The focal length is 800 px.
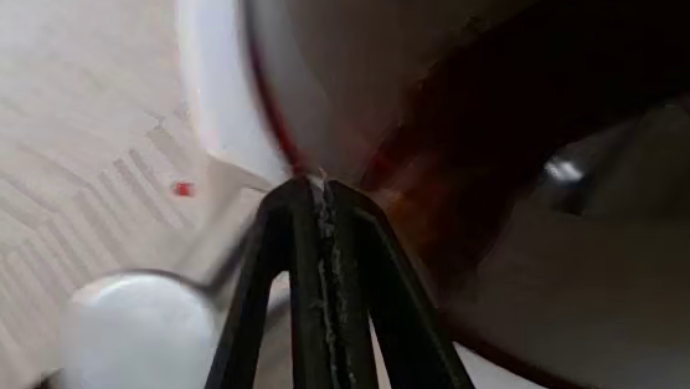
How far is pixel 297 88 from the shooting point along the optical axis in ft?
0.51

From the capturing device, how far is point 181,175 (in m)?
0.41

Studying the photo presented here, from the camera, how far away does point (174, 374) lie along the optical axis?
106 mm

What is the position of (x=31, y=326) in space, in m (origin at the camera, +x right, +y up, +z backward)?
(-0.151, -0.063, -0.367)

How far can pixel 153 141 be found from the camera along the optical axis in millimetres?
421

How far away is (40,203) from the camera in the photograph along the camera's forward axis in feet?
1.30

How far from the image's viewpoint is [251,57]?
6.48 inches

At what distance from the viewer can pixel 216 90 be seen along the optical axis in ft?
0.53

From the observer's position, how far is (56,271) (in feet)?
1.25

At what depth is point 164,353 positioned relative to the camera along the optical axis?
10.7cm
